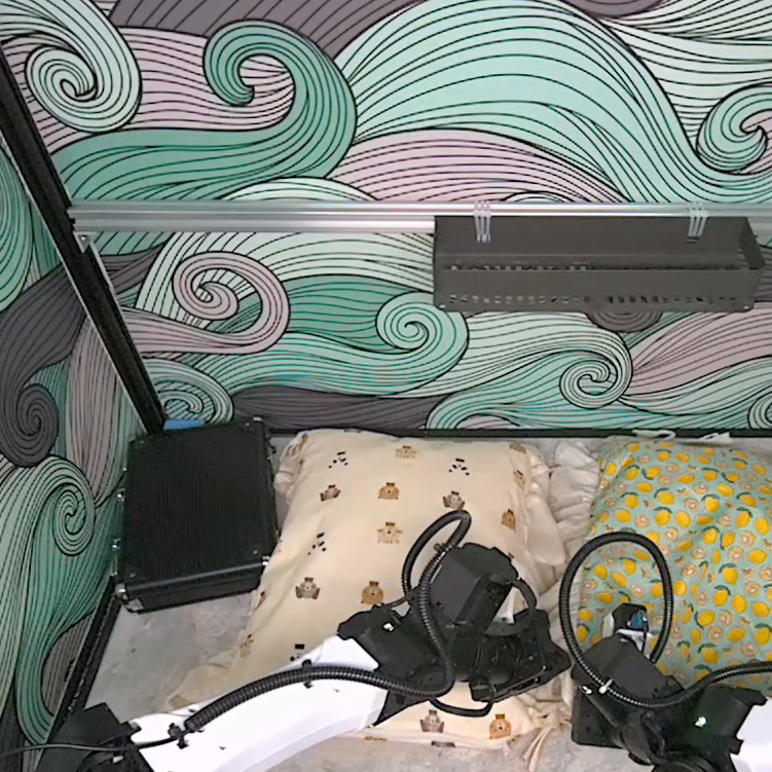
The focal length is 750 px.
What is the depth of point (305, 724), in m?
0.520
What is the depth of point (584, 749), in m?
0.896
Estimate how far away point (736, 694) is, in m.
0.620
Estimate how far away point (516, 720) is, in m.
0.875
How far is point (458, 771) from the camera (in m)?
0.883
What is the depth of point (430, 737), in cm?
87.8
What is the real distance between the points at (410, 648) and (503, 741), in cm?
32.3
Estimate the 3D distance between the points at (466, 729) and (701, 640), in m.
0.321
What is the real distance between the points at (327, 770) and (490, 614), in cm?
37.4
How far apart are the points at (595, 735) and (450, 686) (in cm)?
23.7
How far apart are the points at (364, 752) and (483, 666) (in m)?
0.299
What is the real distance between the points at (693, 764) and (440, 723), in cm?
35.1
